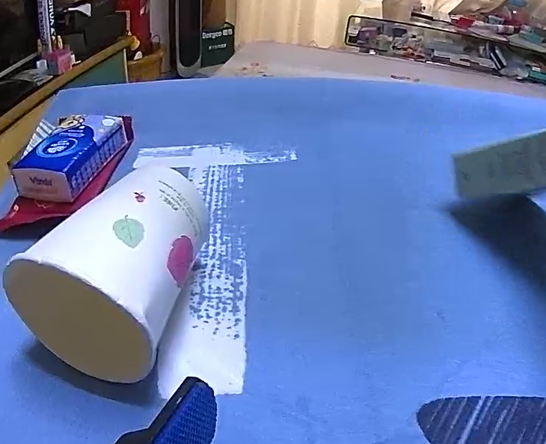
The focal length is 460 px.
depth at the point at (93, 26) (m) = 1.7
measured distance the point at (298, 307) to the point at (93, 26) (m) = 1.9
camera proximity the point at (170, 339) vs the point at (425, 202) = point at (170, 339)
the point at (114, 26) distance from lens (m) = 1.9
